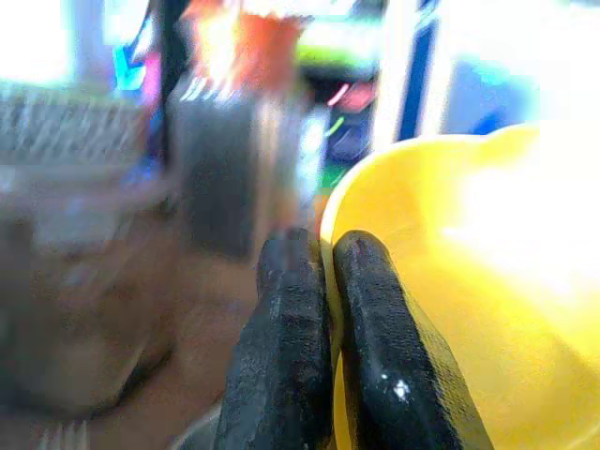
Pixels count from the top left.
**Question:** How far back from the lens is point [304, 338]? Round it. Tell me briefly.
**Answer:** Its depth is about 6cm.

**Question:** From where this photo was taken, how far away is point [590, 164]? Round it. Tell me briefly.
**Answer:** Approximately 14cm.

**Question:** I want to know how far point [86, 415] is from the camera. Round it. Tell me briefly.
**Answer:** It's about 24cm away.

**Question:** Measure the straight-line distance from point [209, 171] to point [512, 333]. Round it. Tell me briefly.
**Answer:** approx 19cm

**Question:** Let me know the depth of point [512, 333]. Round it. Tell me briefly.
**Answer:** I'd estimate 14cm.

